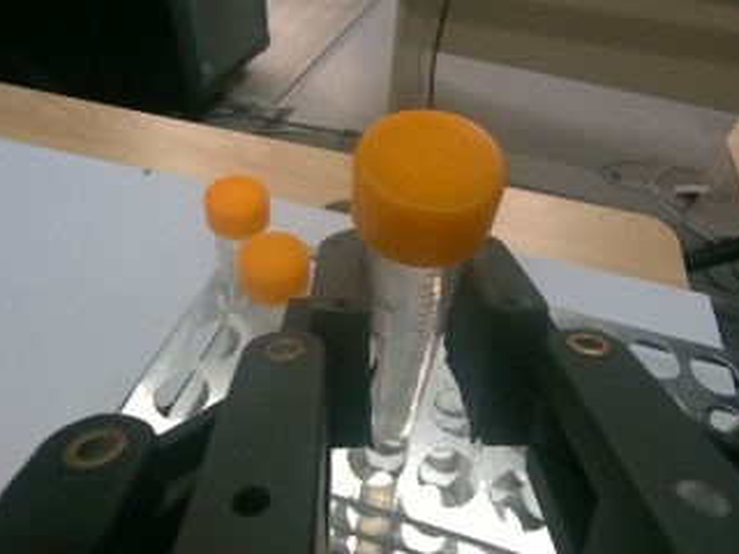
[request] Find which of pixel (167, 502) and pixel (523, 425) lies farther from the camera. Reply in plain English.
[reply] It would be pixel (523, 425).
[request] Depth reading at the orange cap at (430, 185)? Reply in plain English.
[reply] I'd say 5.6 cm.
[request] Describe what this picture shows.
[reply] A dark robotic gripper holds a clear plastic tube with an orange cap above a metal rack, with two more orange-capped tubes nearby.
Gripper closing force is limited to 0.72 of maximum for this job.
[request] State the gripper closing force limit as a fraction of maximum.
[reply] 0.72 of maximum
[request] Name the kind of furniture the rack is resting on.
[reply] A table with a light wooden edge
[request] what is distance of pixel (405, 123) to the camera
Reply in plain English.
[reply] Close to 6.0 cm.
